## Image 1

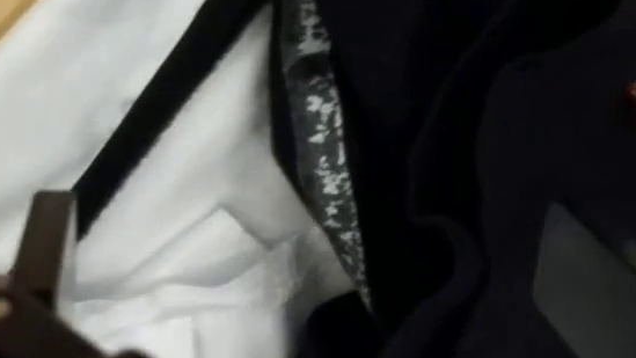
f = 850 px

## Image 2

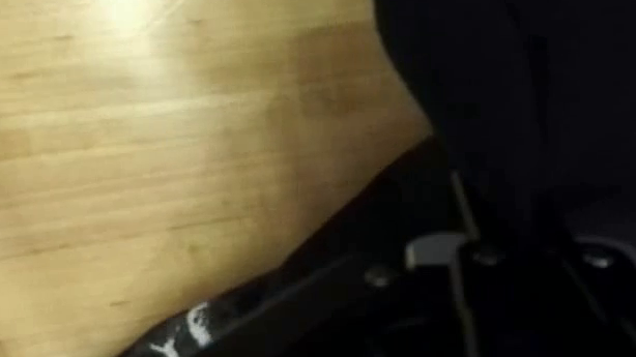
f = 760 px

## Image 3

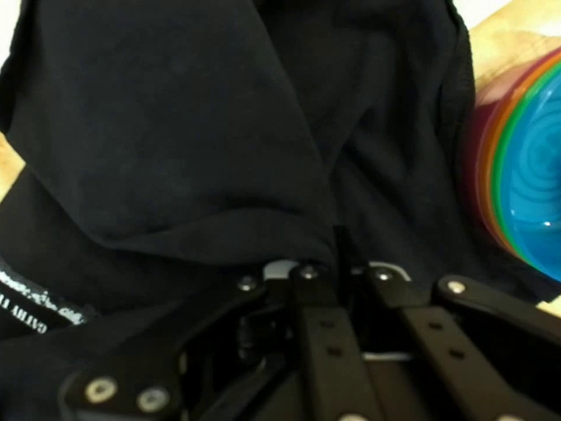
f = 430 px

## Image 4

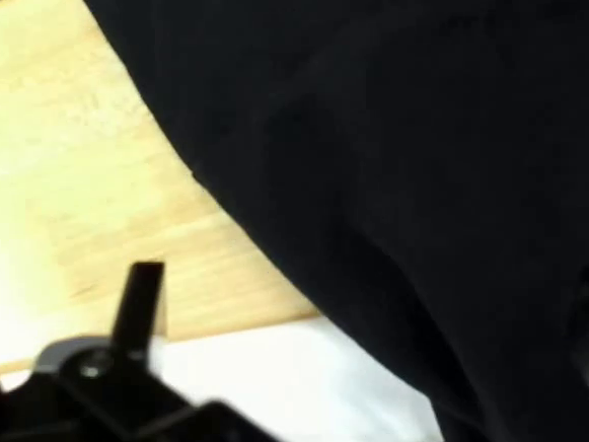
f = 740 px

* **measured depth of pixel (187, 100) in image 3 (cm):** 17
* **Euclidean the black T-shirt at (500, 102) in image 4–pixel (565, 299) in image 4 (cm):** 5
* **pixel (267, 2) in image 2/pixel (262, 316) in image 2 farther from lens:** pixel (267, 2) in image 2
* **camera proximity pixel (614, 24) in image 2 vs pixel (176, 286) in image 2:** pixel (614, 24) in image 2
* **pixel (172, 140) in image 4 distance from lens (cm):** 22
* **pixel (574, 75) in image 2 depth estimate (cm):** 21
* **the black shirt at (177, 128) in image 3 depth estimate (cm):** 17
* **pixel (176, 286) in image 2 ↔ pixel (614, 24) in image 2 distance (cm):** 15
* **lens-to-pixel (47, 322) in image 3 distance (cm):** 21
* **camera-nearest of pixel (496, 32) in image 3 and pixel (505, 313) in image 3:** pixel (505, 313) in image 3
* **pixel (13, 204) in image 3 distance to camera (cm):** 22
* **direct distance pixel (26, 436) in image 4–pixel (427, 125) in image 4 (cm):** 13
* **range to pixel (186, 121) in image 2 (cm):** 21
